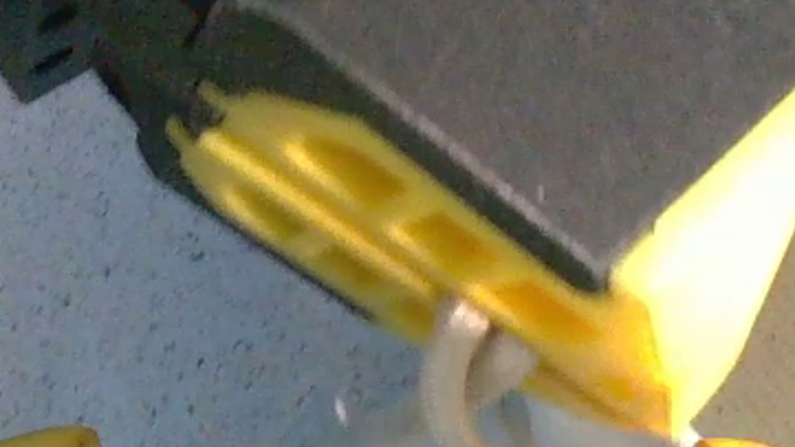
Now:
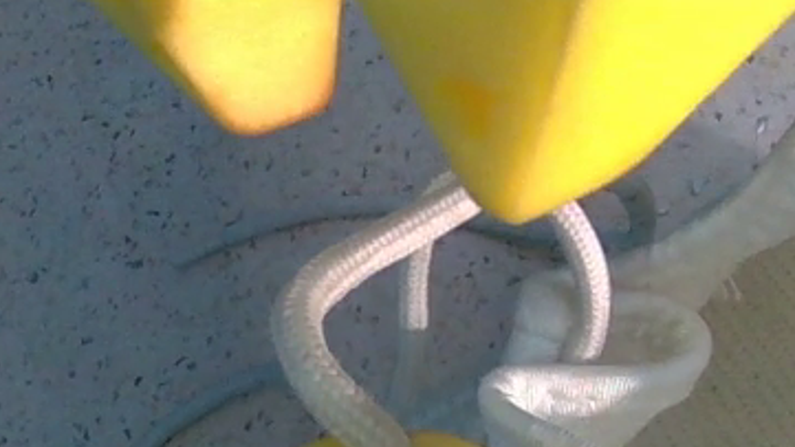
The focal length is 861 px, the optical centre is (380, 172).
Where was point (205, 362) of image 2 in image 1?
[261, 343]
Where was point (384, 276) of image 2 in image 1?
hidden
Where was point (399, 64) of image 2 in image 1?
moved
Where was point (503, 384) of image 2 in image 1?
moved
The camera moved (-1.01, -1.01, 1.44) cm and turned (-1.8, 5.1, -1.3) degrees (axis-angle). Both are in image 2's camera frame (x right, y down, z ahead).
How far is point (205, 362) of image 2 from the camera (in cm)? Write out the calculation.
Same point in image 1: (261, 343)
Lens distortion: small
Without the rotation = (261, 343) rotated by (1.8, -5.1, 1.3) degrees = (179, 314)
Parallax in y = 314 - 362 = -48 px
Pixels from centre = 314 - 172 = 142 px
Depth = (focal length * move down - pixels from centre * move ahead) / parallax = (861 * (-1.01) - 142 * 1.44) / (-48) = (-869.61 - 204.48) / (-48) = -1074.09 / (-48) = 22.4 cm
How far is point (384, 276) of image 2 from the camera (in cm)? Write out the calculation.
Same point in image 1: hidden, so can't triangulate
Estimated depth ~ 22.1 cm
